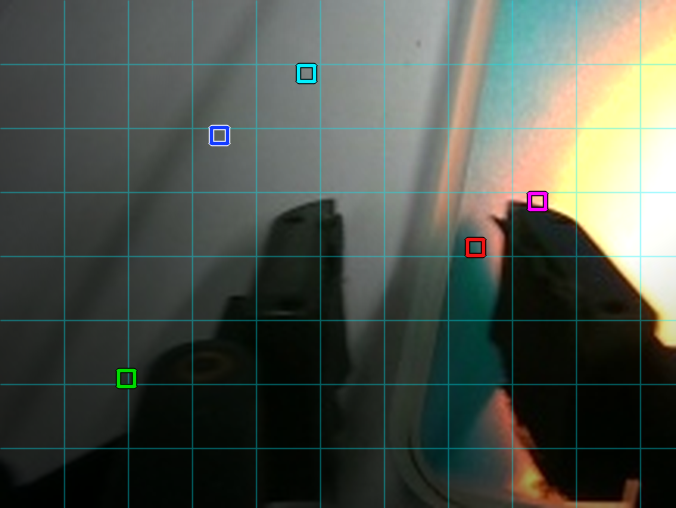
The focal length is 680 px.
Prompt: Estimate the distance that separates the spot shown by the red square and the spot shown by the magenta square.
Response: 1.4 cm

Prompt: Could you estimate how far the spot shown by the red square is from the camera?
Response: 11.3 cm

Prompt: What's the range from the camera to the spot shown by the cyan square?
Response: 11.6 cm

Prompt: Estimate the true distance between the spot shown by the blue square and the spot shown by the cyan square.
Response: 1.8 cm

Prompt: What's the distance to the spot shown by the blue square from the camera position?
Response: 11.5 cm

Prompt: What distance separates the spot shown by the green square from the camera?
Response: 11.1 cm

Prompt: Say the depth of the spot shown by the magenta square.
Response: 11.4 cm

